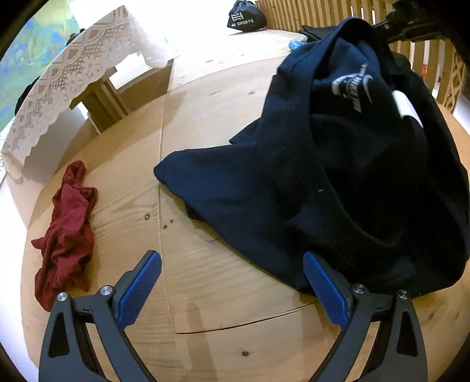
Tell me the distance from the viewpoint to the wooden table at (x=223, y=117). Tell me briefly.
The wooden table at (x=223, y=117) sits about 25.7 cm away.
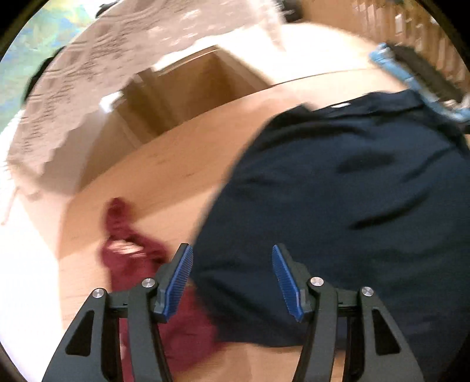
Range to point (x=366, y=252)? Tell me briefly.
Estimated at 16.3 cm.
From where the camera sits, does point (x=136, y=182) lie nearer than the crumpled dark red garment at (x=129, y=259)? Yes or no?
No
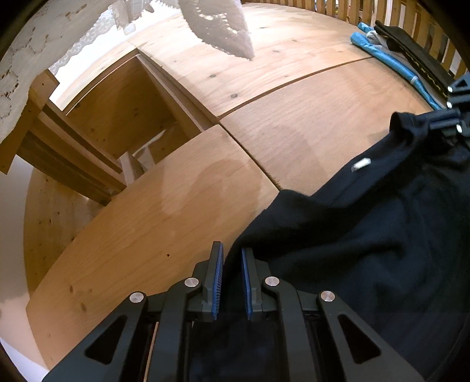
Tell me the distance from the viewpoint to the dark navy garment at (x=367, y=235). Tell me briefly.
Roughly 11.2 cm.
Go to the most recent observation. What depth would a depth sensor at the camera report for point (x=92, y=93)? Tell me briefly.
Its depth is about 46.6 cm.
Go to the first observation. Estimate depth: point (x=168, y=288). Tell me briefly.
14.7 cm from the camera.
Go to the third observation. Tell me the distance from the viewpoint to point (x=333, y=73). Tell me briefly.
About 20.8 cm from the camera.
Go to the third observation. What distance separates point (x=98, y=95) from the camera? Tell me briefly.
49.4 cm from the camera.
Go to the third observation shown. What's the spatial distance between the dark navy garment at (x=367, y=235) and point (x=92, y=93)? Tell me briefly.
About 87.3 cm.
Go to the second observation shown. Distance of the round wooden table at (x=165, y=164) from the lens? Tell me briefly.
I'd estimate 33.7 cm.
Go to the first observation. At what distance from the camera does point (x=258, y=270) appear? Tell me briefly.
That's 13.8 cm.
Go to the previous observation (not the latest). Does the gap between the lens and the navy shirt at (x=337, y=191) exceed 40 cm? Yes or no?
No
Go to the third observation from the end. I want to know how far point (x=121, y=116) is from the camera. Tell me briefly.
66.0 cm or so.
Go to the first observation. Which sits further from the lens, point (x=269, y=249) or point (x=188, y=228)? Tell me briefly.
Point (x=188, y=228) is deeper.
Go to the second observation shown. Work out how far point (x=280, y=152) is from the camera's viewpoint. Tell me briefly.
Roughly 24.3 cm from the viewpoint.
